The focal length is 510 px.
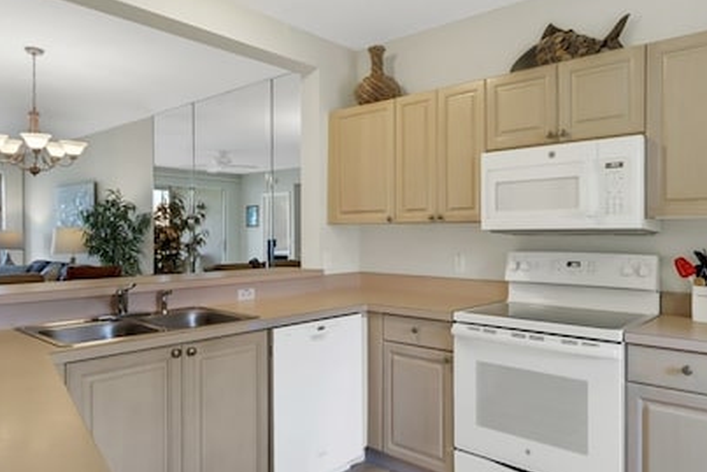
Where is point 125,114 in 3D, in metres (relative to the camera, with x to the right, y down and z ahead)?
(-2.56, -1.35, 6.05)

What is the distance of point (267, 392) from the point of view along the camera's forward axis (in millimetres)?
2305

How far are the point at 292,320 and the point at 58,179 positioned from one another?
6.61 m

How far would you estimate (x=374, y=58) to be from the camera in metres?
3.30

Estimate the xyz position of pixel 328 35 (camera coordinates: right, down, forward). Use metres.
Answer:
(-0.15, -1.26, 3.37)

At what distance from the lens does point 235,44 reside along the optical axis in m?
2.97

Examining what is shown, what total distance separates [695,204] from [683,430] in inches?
34.6

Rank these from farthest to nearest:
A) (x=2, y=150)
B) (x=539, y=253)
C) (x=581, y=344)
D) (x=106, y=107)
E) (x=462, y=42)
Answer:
1. (x=106, y=107)
2. (x=2, y=150)
3. (x=462, y=42)
4. (x=539, y=253)
5. (x=581, y=344)

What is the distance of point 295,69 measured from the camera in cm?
340

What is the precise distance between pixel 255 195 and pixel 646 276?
418 cm

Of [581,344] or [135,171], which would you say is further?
[135,171]

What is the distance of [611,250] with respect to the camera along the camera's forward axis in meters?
2.47

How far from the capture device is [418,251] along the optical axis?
3.29m

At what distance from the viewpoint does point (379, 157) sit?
123 inches

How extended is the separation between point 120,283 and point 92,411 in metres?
0.77

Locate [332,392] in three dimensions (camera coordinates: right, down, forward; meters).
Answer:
(-0.10, 0.79, 2.56)

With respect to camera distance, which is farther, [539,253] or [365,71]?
[365,71]

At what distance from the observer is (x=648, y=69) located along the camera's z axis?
7.01 ft

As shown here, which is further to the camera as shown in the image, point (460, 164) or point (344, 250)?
point (344, 250)

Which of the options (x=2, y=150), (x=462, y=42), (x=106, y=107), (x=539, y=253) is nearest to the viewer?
(x=539, y=253)

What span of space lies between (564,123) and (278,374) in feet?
5.71

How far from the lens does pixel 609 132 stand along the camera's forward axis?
2212 mm

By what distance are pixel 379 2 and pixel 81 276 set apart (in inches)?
121
